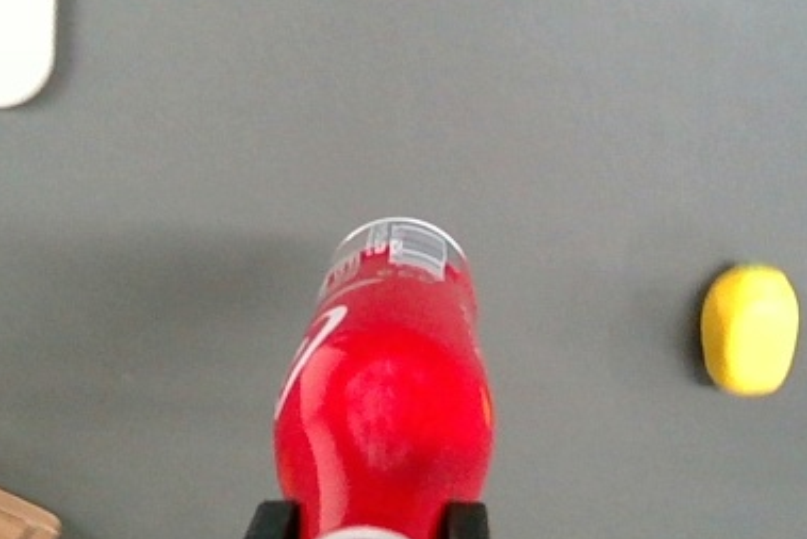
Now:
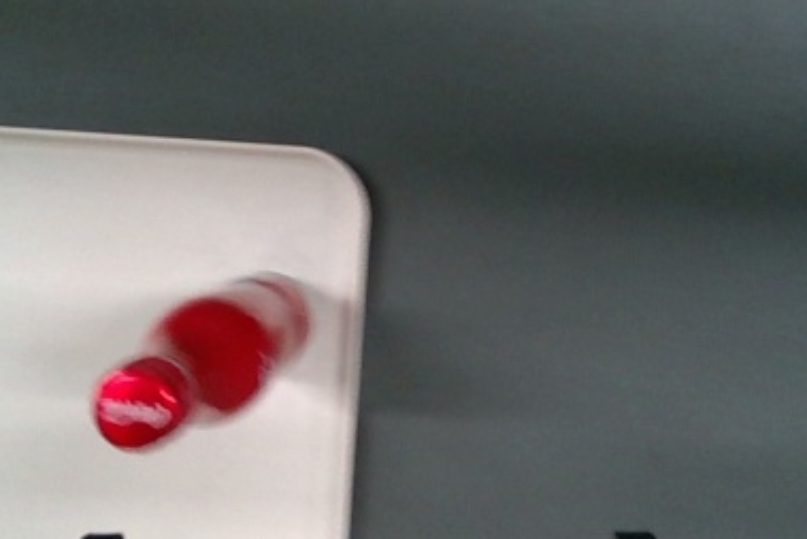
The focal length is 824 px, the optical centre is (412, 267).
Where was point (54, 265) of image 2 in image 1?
out of view
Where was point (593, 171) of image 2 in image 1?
out of view
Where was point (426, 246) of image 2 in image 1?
out of view
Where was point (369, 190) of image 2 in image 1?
out of view
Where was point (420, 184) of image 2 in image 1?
out of view
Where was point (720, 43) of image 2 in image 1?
out of view
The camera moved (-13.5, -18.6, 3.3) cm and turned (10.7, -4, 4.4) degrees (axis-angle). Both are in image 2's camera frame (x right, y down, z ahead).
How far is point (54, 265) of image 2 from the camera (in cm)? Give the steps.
Same point in image 1: out of view, so can't triangulate
Depth by eye: about 44.0 cm
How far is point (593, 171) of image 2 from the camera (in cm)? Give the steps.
Same point in image 1: out of view, so can't triangulate
Depth by eye: about 43.8 cm
